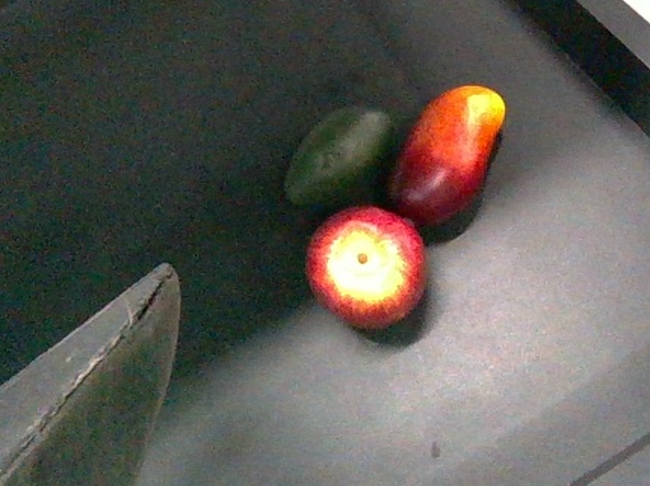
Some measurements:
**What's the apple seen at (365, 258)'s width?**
That'd be about 75 mm.

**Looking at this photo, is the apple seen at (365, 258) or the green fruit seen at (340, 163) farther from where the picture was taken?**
The more distant is the green fruit.

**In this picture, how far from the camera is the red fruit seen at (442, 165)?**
About 415 mm.

